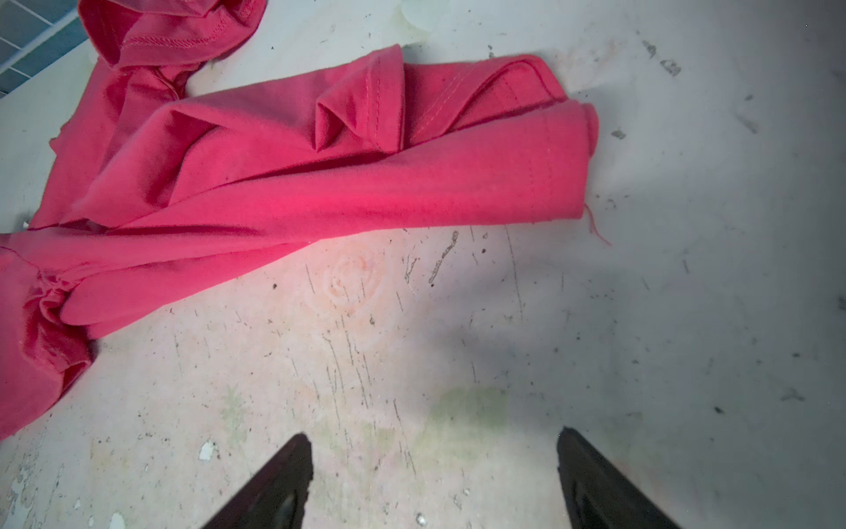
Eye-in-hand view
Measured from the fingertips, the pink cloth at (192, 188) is 7.6 inches away.
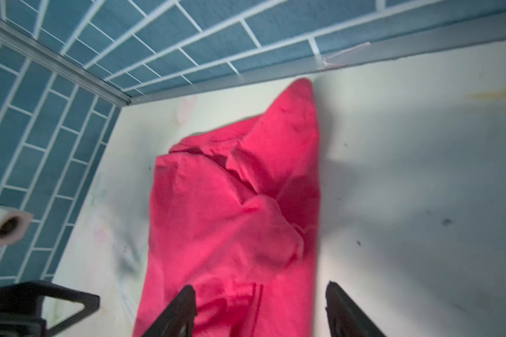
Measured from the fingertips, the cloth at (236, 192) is 3.5 inches away.
